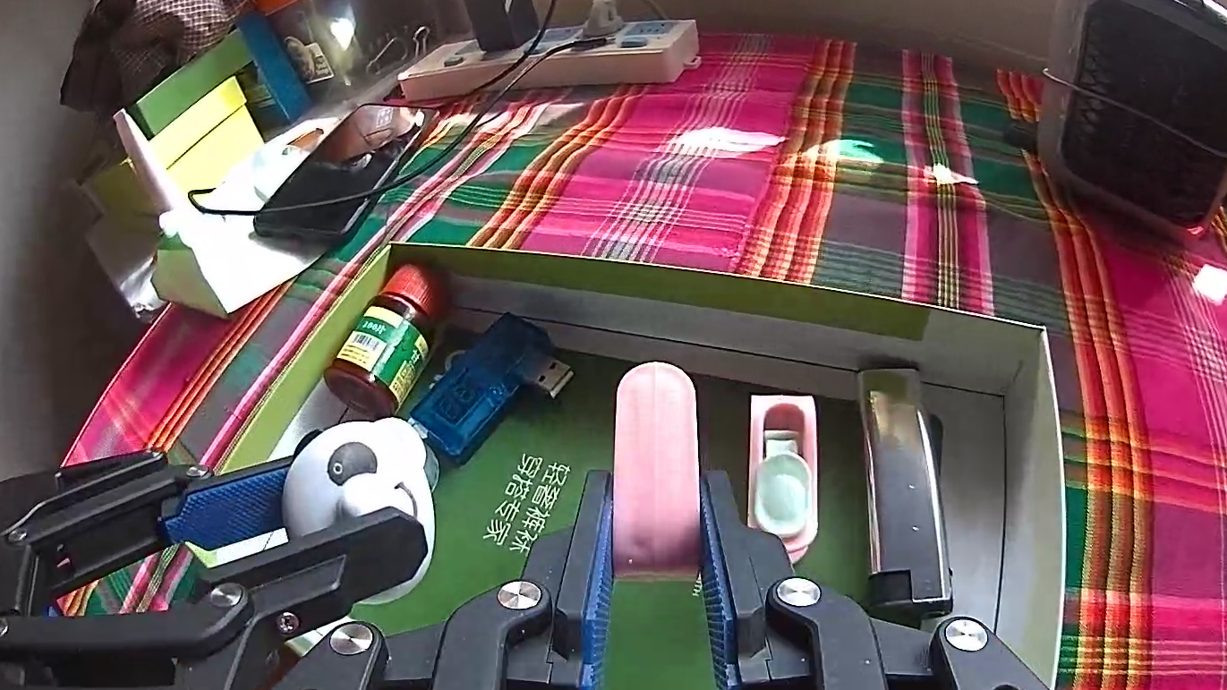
Input: Is the measured width of the pink case at (655, 413) below 3cm? (yes/no)
Output: Yes
Input: The power strip stays where it is. Does the pink case at (655, 413) need to move up or down in the image to get there?
Output: Up
Input: quick depth q: does the pink case at (655, 413) need to go farther from the cam or closer to the cam to get to the power strip?
Output: Farther
